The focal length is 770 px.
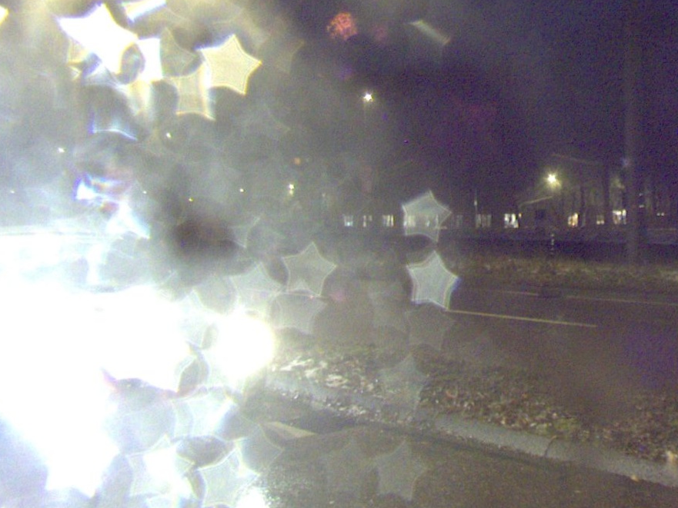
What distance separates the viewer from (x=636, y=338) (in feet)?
29.9

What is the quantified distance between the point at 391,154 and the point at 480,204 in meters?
10.2

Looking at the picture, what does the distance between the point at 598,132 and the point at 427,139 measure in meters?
14.6

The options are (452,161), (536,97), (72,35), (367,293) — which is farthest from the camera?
(452,161)

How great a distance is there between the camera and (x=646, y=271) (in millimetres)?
15560

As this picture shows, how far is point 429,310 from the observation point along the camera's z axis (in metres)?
12.8

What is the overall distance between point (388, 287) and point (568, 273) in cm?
398

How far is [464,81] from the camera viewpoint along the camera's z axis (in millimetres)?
62004

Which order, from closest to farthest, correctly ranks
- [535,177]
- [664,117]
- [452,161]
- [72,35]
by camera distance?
[72,35] → [664,117] → [535,177] → [452,161]

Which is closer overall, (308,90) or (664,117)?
(664,117)

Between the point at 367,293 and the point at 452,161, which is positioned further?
the point at 452,161

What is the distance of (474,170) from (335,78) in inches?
956

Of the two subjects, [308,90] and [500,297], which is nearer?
[500,297]

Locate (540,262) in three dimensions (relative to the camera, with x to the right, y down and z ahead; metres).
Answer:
(4.94, 0.22, 18.40)

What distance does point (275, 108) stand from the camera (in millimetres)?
80101

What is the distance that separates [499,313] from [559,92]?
5308 centimetres

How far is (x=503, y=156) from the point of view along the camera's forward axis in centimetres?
6615

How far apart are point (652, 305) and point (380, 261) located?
394 inches

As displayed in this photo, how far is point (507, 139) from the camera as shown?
2565 inches

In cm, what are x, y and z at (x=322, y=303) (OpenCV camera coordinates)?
(-27, 88, 1437)

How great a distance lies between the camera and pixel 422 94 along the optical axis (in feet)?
211

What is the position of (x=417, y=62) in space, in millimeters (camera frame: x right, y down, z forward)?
(6738, -15808, 64435)

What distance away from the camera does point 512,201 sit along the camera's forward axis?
65.6 meters
